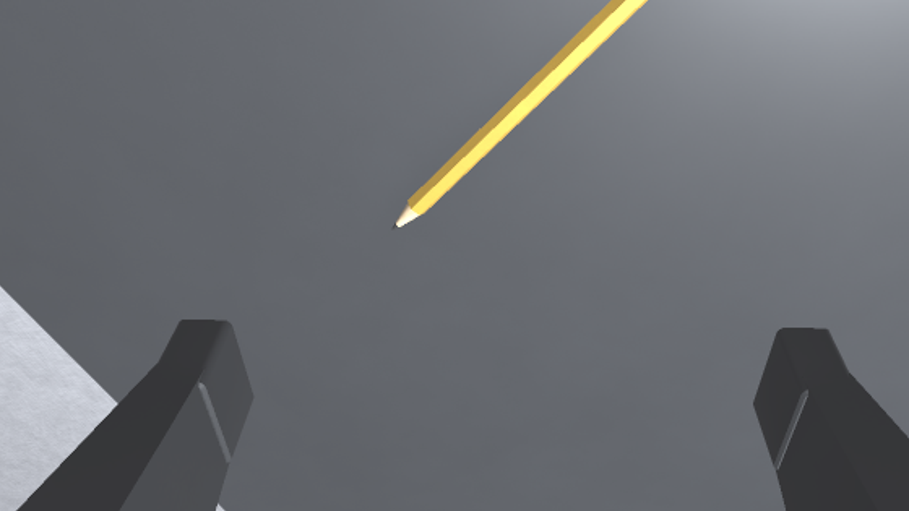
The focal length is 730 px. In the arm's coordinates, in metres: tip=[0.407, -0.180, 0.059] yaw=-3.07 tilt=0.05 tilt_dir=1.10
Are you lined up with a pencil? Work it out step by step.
Pencil: at (575, 52)
Spot straight below the gripper: (520, 48)
Error right in the image ≈ 0.016 m
Error up in the image ≈ 0.003 m
Image right, in the arm's axes = (cos(yaw), sin(yaw)) = (cos(-3.07), sin(-3.07)) = (-0.997, -0.072)
Image up, in the arm's axes = (-sin(yaw), cos(yaw)) = (0.072, -0.997)
Move = error right · image right + error up · image up = 0.016 · (-0.997, -0.072) + 0.003 · (0.072, -0.997) = (-0.016, -0.004) m
Goal = tip + move = (0.407, -0.180) + (-0.016, -0.004) = (0.391, -0.184) m
Length of the move = √((-0.016)² + (-0.004)²) = 0.016 m
Lined up (within 0.02 m)? 0.016 < 0.02, so yes
